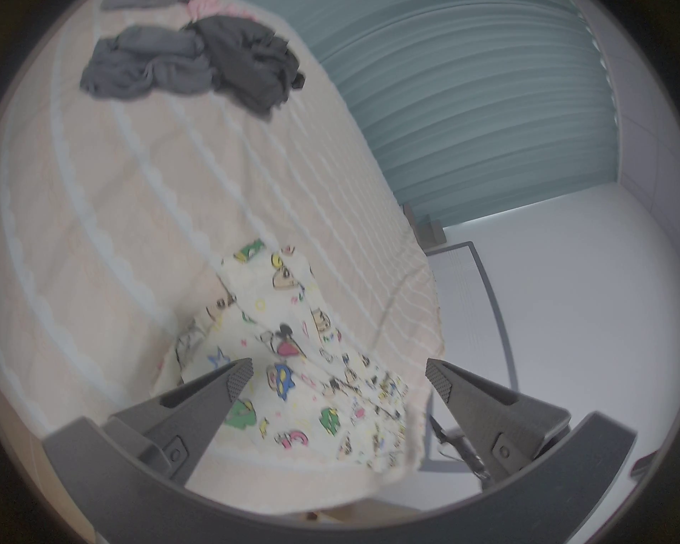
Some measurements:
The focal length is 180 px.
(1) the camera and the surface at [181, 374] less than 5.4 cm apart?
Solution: No
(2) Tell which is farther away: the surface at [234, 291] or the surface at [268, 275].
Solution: The surface at [268, 275]
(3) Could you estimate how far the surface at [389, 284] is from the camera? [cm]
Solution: 61.2 cm
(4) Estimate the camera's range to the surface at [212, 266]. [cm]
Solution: 16.8 cm
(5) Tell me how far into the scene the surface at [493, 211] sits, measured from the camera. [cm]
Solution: 138.1 cm
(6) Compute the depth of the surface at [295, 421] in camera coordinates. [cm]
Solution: 18.4 cm
